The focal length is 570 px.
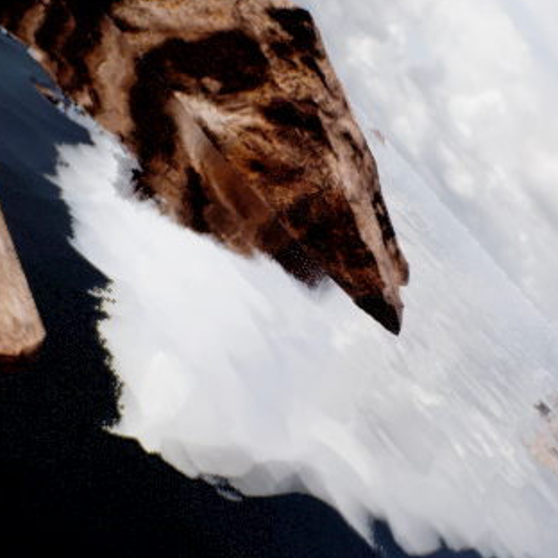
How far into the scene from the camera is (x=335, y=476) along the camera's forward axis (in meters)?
18.5

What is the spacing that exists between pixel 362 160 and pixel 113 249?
27.0 m

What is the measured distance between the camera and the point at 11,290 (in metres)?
10.3

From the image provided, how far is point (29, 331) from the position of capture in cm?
1010

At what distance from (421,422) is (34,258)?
2103cm

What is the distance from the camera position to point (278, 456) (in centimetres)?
1690

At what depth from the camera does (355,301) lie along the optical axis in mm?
35358

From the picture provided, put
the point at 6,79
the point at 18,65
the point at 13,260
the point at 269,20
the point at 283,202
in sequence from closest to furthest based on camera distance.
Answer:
1. the point at 13,260
2. the point at 6,79
3. the point at 18,65
4. the point at 283,202
5. the point at 269,20

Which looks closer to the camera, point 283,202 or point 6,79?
point 6,79

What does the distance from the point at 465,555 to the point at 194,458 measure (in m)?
13.9

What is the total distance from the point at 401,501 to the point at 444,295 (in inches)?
2038

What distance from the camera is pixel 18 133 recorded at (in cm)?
1903

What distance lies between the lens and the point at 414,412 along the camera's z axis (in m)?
29.3

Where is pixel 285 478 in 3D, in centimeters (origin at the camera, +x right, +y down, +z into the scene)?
(26, 575, 1637)

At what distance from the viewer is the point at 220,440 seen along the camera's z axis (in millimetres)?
15392

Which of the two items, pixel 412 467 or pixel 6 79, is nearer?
pixel 6 79

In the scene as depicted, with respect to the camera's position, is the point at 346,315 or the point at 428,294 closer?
the point at 346,315

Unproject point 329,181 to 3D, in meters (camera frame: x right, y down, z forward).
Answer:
(3.40, -6.10, 36.08)

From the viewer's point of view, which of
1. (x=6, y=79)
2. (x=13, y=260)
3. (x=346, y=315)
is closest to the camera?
(x=13, y=260)

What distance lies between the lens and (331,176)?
36.2m

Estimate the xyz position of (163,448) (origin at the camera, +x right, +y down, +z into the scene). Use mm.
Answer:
(-2625, 3978, 13586)

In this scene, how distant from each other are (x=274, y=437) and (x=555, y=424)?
199ft

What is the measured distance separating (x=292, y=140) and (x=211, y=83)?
647 centimetres
